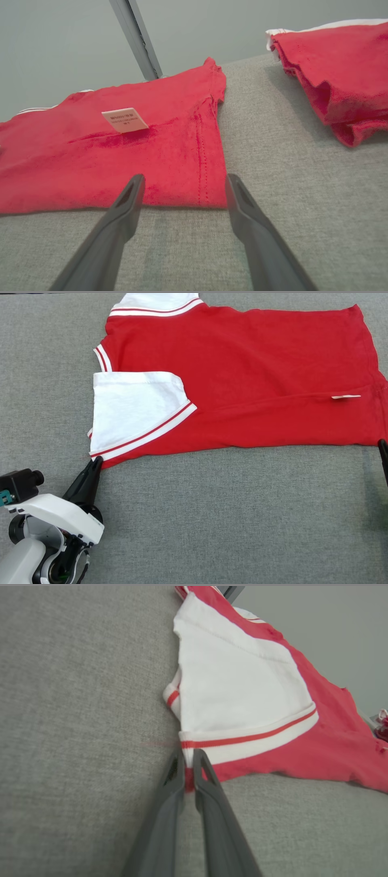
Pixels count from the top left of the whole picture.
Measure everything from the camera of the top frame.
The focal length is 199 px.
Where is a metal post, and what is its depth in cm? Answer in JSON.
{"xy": [136, 38], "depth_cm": 56.8}
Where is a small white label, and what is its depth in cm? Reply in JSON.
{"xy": [124, 120], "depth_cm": 16.9}
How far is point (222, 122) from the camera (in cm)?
17.6
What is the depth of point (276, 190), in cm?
11.7
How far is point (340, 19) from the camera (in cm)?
46.0
